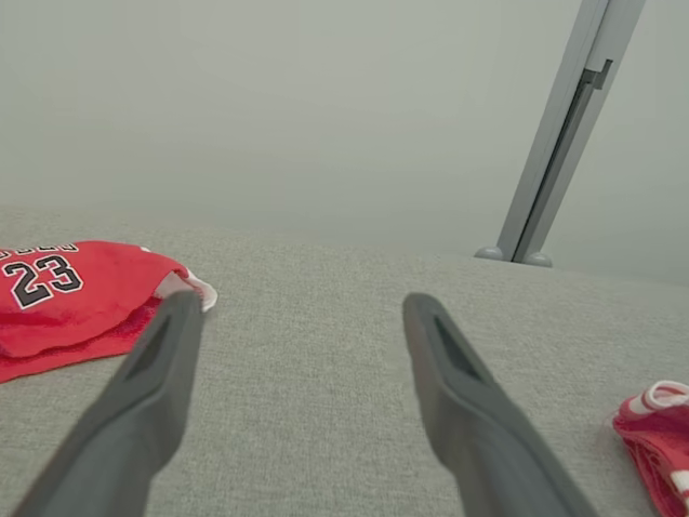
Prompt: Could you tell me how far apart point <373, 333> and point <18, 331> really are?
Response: 19.6cm.

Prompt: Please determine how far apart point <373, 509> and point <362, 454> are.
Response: 2.7cm.

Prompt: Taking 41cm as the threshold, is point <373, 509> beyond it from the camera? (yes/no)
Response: No.

